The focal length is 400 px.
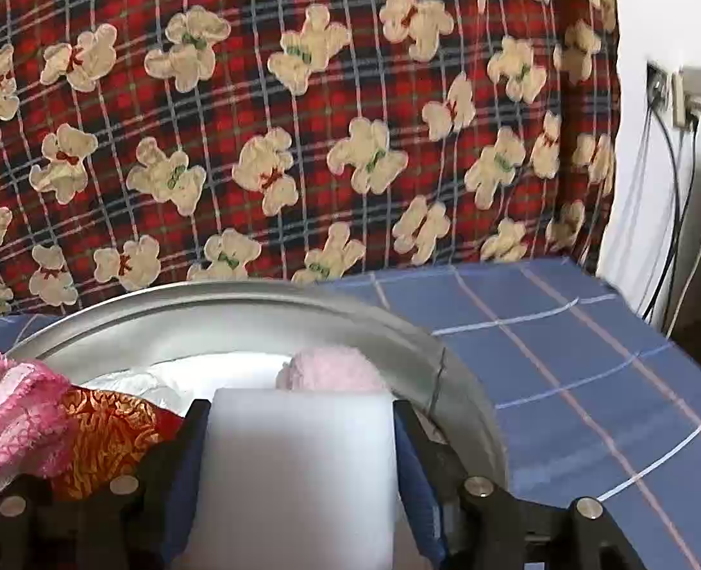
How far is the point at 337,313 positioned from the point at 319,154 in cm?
17.5

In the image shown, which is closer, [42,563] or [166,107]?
[42,563]

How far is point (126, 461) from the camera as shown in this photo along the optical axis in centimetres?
10.8

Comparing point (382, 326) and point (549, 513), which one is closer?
point (549, 513)

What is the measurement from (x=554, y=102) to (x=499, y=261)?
205 millimetres

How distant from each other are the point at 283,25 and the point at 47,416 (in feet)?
1.097

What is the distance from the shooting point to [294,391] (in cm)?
10.7

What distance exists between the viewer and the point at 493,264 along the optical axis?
0.436 metres

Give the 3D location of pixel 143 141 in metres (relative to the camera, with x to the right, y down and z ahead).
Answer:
(-0.175, -0.128, 0.292)

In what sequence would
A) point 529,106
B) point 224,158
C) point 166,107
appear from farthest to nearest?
point 529,106 → point 224,158 → point 166,107

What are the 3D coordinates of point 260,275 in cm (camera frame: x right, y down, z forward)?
(-9.0, -1.0, 39.0)

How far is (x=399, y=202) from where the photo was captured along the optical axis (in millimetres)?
385

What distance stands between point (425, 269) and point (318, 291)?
198 millimetres

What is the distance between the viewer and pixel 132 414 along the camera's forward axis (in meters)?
0.122

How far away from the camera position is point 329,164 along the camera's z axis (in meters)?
0.355

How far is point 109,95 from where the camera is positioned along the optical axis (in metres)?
0.259

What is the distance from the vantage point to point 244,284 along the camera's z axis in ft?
0.825

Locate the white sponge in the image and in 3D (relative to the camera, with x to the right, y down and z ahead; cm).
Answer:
(294, 487), at (-1.3, 5.0, 8.8)
